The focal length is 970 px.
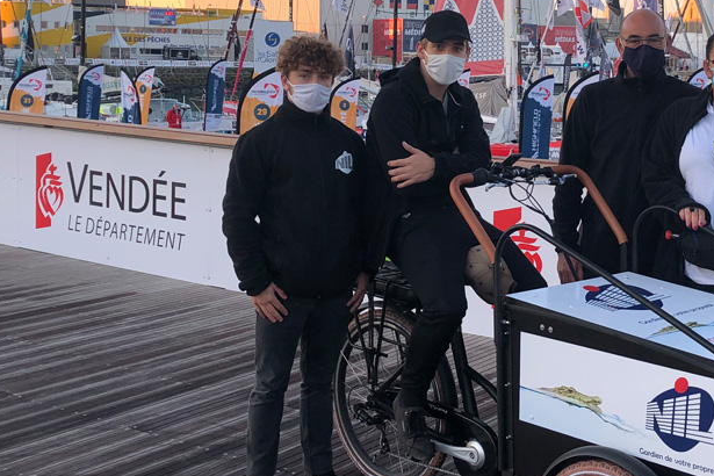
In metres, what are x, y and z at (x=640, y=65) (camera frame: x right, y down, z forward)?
(1.04, -0.63, 3.45)

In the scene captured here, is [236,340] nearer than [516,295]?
No

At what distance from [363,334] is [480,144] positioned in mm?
967

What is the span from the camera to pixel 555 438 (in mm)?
2825

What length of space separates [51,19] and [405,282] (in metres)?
59.6

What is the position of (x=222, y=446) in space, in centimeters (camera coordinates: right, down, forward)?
(-59, 92, 452)

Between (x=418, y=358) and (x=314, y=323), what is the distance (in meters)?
0.52

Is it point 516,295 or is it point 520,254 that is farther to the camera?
point 520,254

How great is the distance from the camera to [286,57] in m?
3.50

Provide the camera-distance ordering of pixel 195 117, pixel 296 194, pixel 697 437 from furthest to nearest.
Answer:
1. pixel 195 117
2. pixel 296 194
3. pixel 697 437

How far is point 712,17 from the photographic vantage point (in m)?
7.18

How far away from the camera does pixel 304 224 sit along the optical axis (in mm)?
3543

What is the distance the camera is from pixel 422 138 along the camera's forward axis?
3.45 m

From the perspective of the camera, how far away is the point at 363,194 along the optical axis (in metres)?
3.69

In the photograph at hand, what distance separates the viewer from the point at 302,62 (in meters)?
3.48

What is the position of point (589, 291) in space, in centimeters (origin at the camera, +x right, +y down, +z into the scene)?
(70, 16, 288)

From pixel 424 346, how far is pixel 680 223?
0.98 metres

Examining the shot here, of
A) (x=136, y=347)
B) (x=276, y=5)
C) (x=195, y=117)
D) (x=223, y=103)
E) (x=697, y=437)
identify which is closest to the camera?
(x=697, y=437)

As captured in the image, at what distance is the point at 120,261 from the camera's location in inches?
328

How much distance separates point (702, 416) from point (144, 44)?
5542cm

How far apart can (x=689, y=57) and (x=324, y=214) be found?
2089 centimetres

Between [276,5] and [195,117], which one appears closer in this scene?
[195,117]

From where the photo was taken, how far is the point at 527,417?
9.51 feet
